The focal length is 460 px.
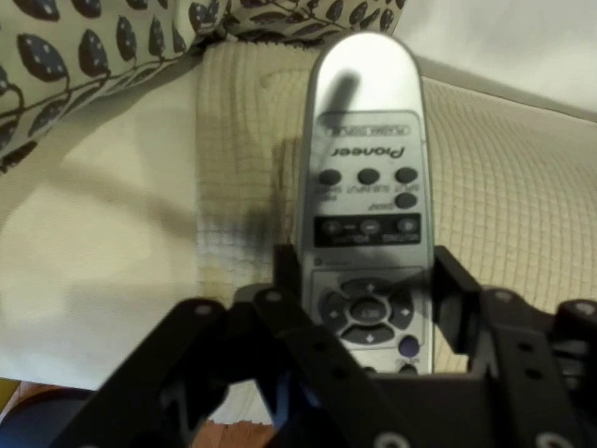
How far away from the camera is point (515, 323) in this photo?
0.366 ft

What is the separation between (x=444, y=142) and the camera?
10.73 inches

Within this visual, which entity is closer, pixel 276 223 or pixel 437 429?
pixel 437 429

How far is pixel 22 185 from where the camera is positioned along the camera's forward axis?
0.20 meters

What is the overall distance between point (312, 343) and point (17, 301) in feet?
0.56

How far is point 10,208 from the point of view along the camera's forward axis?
194 mm

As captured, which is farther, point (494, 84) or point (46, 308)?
point (494, 84)

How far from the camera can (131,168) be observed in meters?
0.21

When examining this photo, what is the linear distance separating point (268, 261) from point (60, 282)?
0.10m

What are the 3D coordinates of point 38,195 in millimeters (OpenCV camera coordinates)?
(-116, -13, 197)

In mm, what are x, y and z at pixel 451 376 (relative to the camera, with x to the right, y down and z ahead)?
(32, 32, 99)

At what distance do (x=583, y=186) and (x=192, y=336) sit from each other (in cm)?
27.0

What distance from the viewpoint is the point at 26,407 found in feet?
3.33

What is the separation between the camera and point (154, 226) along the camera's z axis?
0.21m

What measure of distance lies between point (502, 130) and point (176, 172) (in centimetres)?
22.2

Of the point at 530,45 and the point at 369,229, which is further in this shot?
the point at 530,45

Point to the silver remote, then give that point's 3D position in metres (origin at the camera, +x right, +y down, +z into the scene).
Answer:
(369, 200), at (0.023, -0.008, 0.149)

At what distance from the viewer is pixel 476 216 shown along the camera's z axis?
25.1 centimetres
